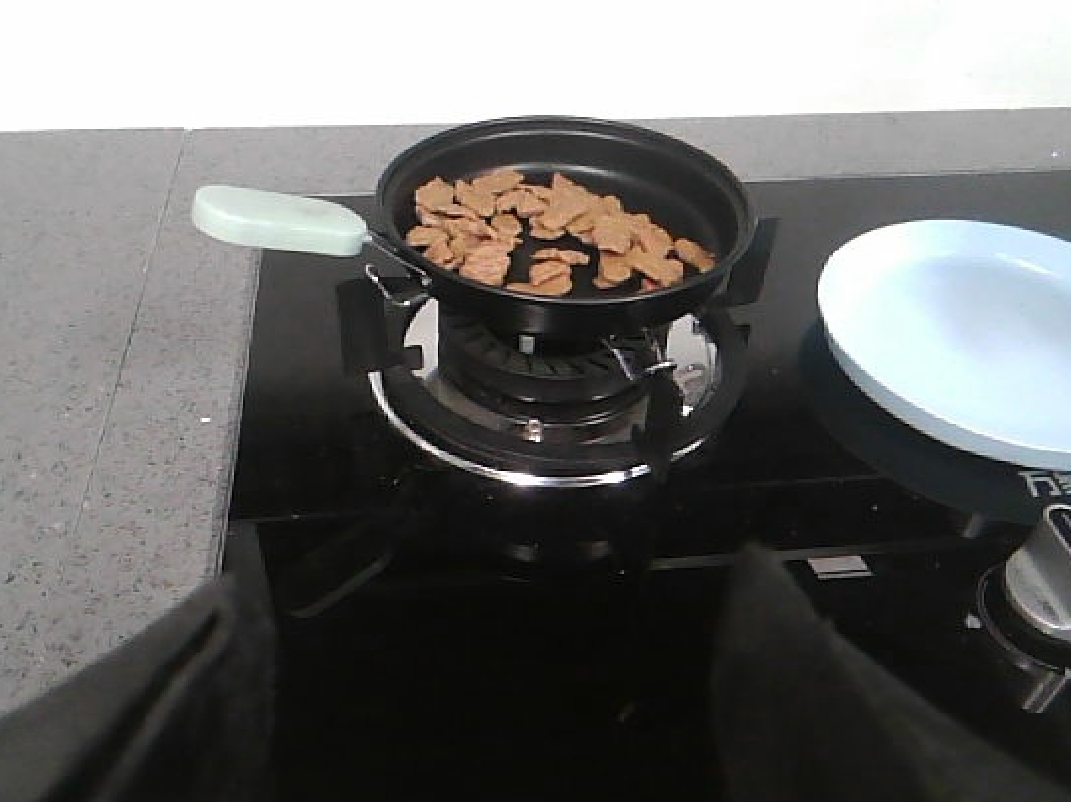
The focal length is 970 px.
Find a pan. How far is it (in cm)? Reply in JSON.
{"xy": [660, 177], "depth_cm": 46.6}
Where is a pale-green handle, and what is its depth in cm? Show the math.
Position in the image: (238, 216)
Endpoints: (192, 208), (366, 235)
Size in the image = √((366 - 192)² + (235 - 208)²) = 176 px
Actual size ≈ 6.3 cm
Depth = focal length × actual size / size in the image = 970 × 6.3 / 176 = 34.7 cm
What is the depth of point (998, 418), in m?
0.444
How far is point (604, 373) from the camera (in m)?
0.415
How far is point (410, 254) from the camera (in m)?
0.383
